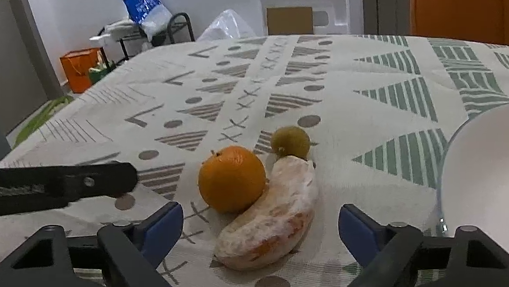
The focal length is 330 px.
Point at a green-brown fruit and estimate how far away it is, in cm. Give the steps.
Location: (291, 141)
Edge pixels: (270, 141), (311, 143)
Span in pixels = √((311 - 270)² + (143 - 141)²) = 41 px
Actual span ≈ 2.9 cm
Distance from the camera = focal length × actual span / span in pixels = 330 × 2.9 / 41 = 23.3 cm
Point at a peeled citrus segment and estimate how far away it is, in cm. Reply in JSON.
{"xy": [272, 222], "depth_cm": 17.1}
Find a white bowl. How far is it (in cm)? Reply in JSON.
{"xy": [481, 147], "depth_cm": 17.0}
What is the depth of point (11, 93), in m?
2.02
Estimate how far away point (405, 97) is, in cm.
27.1
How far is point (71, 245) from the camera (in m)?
0.07
